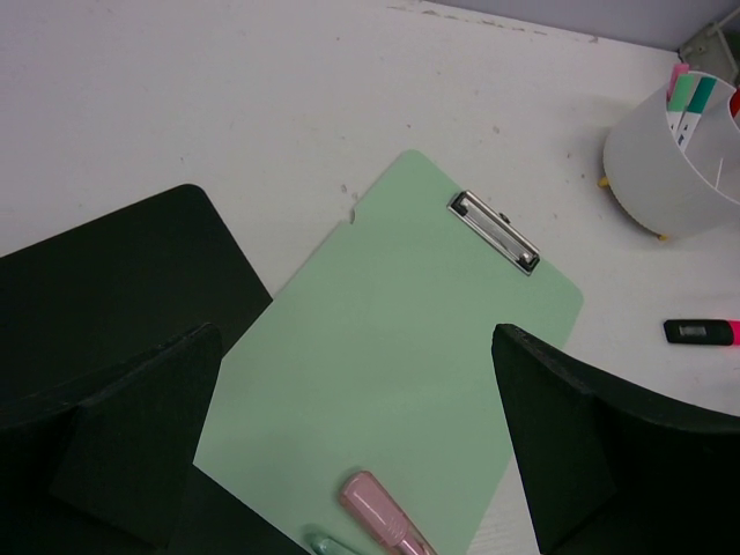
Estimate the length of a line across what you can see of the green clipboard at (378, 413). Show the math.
Real size ~ 28.0 cm
Edges: (281, 528), (509, 261)
Apparent size = sqrt((509 - 281)**2 + (528 - 261)**2) = 351 px
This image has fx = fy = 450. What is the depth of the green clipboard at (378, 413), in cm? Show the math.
Depth = focal length * real size / apparent size = 450 * 28.0 / 351 = 35.9 cm
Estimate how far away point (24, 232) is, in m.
0.291
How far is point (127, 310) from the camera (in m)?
0.295
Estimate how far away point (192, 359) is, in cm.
12.7
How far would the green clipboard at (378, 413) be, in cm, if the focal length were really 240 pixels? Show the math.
Depth = focal length * real size / apparent size = 240 * 28.0 / 351 = 19.1 cm
